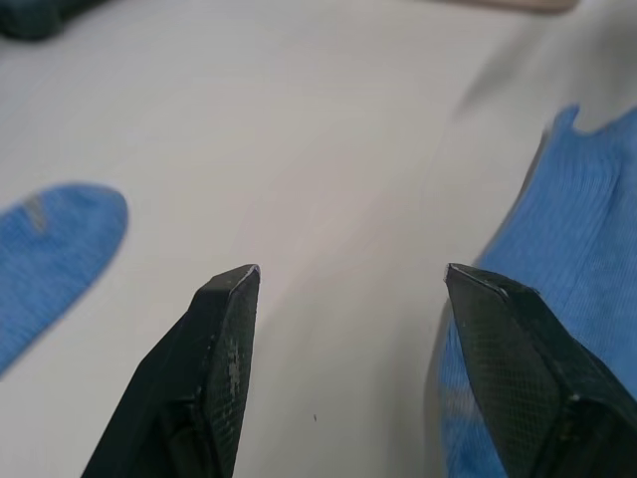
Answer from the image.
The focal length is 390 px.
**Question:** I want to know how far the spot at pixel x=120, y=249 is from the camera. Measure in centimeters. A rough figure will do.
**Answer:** 20 centimeters

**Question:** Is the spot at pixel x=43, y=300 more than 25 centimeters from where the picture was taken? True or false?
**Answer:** False

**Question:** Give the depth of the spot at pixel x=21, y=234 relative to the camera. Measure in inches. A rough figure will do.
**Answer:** 8 inches

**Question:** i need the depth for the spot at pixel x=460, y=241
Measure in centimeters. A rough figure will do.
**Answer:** 18 centimeters

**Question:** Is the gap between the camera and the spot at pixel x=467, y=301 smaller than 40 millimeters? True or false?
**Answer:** False

